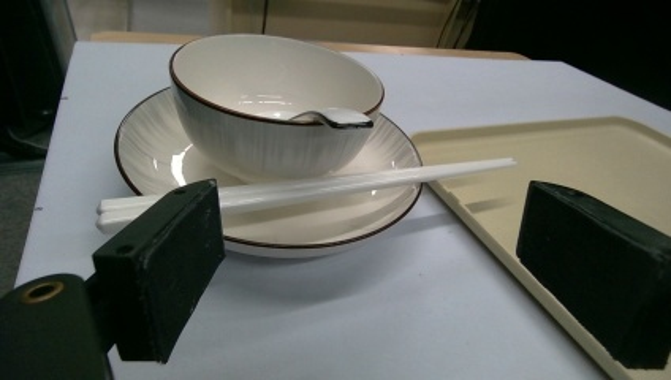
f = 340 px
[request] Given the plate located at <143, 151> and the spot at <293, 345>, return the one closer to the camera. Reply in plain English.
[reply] Of the plate located at <143, 151> and the spot at <293, 345>, the shallower in depth is the spot at <293, 345>.
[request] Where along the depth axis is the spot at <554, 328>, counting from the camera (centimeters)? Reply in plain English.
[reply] The distance between the lens and the spot at <554, 328> is 18.1 centimeters.
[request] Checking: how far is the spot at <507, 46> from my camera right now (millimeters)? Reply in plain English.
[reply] The spot at <507, 46> lies at roughly 1406 millimeters from the camera.
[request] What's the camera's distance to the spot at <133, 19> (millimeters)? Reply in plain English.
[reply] From the viewpoint of this photo, the spot at <133, 19> is 2401 millimeters away.
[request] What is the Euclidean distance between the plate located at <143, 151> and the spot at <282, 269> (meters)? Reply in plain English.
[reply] The real-world distance between the plate located at <143, 151> and the spot at <282, 269> is approximately 0.106 meters.
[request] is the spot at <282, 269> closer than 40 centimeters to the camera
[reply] Yes
